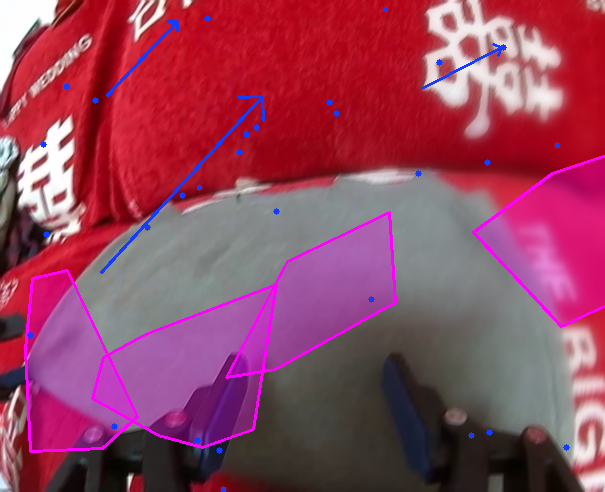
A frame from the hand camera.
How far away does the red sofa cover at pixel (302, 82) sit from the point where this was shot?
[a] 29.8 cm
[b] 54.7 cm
a
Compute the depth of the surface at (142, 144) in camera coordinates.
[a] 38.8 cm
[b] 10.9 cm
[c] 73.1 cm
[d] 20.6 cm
a
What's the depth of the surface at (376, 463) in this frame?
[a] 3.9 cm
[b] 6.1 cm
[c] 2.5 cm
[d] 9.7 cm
d
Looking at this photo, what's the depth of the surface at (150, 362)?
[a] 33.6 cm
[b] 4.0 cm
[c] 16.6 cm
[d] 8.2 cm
c
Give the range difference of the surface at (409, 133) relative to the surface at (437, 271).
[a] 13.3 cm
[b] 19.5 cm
a
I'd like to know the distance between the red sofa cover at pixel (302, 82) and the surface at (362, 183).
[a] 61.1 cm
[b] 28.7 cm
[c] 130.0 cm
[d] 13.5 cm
d
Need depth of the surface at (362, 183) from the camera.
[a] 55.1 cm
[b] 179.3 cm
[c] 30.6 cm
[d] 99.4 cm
c
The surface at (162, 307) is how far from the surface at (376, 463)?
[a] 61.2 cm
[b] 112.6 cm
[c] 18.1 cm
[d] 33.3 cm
c
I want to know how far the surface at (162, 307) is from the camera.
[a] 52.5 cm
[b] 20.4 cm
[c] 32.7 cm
b
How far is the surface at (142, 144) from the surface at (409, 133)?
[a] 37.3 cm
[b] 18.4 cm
a
